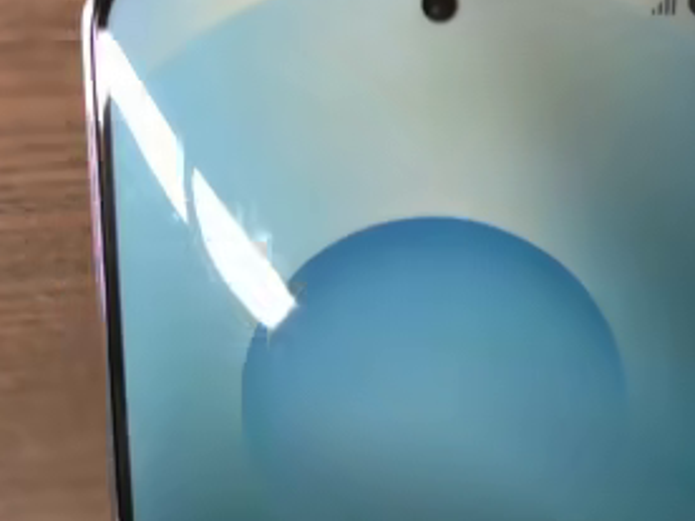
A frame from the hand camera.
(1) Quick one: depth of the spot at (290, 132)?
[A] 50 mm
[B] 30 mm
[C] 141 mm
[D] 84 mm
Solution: [D] 84 mm
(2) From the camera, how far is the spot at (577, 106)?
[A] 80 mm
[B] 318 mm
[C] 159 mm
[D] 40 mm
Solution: [A] 80 mm
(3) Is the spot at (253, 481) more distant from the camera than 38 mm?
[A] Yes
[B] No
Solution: [A] Yes
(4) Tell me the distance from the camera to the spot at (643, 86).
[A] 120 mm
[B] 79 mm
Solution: [B] 79 mm
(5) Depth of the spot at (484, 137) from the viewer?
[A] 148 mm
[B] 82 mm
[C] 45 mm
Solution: [B] 82 mm
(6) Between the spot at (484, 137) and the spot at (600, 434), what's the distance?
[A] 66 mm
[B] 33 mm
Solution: [B] 33 mm
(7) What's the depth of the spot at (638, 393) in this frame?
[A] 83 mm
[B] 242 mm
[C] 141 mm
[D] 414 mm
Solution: [A] 83 mm
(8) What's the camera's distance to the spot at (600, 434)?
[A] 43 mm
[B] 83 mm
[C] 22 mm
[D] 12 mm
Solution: [B] 83 mm
